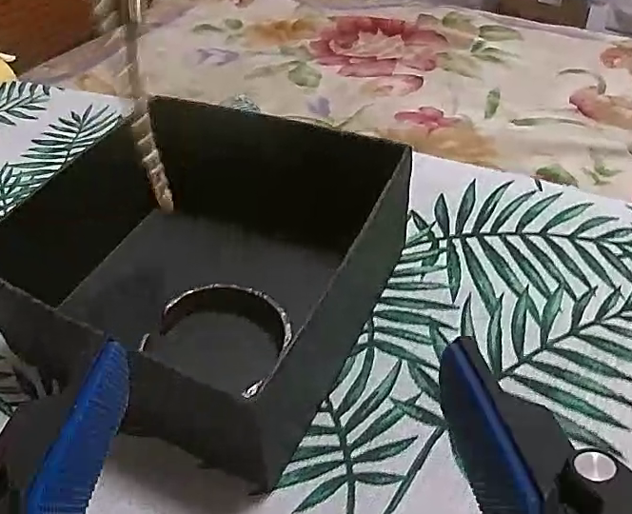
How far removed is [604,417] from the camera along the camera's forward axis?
19.3 centimetres

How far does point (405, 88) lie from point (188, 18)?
0.515 metres

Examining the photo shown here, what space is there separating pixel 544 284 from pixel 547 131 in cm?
71.5

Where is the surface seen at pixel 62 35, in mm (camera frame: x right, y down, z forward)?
(-563, -485, 1151)

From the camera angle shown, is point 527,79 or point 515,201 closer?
point 515,201

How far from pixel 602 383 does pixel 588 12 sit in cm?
175.4

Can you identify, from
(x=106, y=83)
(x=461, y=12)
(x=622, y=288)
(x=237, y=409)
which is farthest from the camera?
(x=461, y=12)

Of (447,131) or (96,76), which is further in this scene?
(96,76)

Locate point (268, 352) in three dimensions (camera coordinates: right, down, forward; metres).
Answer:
(-0.018, 0.037, 0.225)

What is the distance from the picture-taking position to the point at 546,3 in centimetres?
157.2

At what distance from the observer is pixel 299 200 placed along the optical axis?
25.8 cm

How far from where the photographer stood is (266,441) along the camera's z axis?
0.160m

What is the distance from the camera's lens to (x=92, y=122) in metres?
0.364

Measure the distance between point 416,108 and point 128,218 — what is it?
2.432 ft

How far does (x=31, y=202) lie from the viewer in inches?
8.32

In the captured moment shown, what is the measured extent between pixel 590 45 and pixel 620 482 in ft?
4.158

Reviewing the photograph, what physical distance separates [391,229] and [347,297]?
0.149ft

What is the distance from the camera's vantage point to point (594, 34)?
1138mm

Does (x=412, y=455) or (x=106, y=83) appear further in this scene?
(x=106, y=83)

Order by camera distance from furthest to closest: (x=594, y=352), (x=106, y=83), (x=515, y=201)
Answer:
(x=106, y=83) → (x=515, y=201) → (x=594, y=352)

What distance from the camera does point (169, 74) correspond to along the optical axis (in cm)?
100.5

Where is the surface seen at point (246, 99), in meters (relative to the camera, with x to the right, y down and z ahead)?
(-0.117, -0.264, 0.959)

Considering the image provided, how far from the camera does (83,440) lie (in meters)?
0.088
